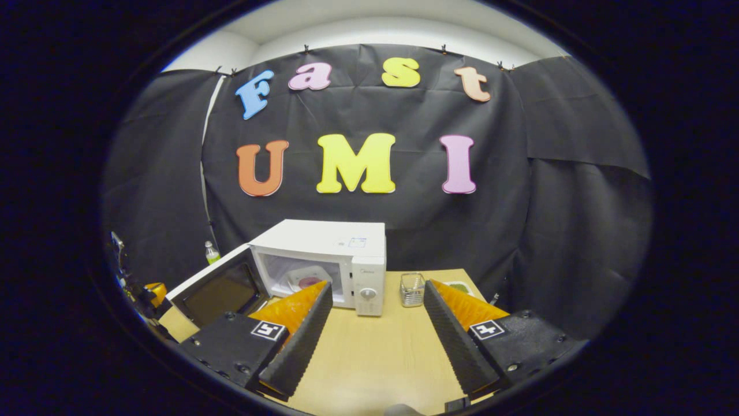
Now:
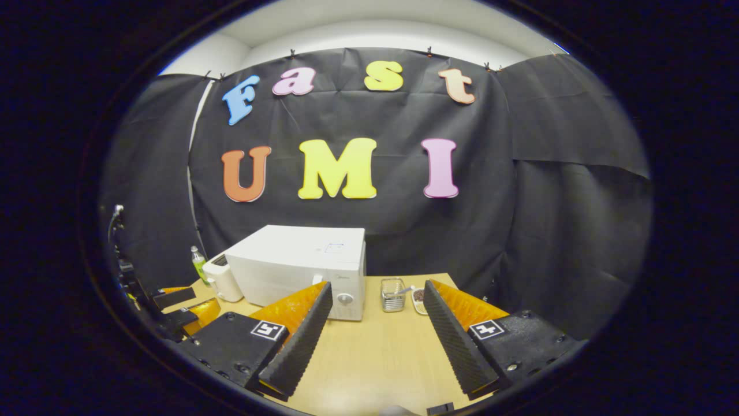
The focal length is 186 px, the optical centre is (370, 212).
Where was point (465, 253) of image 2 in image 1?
[480, 250]
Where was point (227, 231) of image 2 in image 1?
[241, 226]
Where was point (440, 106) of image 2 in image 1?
[457, 103]
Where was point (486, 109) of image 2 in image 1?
[501, 107]
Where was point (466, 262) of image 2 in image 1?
[482, 258]
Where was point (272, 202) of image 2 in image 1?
[289, 196]
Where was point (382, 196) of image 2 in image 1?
[401, 191]
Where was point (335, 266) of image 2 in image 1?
[359, 260]
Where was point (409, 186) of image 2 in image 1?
[427, 181]
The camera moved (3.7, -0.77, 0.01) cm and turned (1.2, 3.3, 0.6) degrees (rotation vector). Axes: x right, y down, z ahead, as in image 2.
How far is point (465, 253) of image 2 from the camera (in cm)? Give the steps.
Same point in image 1: (480, 250)
Lens distortion: too large to triangulate
Depth by eye ≈ 92.2 cm
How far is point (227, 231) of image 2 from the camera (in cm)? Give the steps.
Same point in image 1: (241, 226)
Lens distortion: too large to triangulate
Depth by eye ≈ 74.0 cm
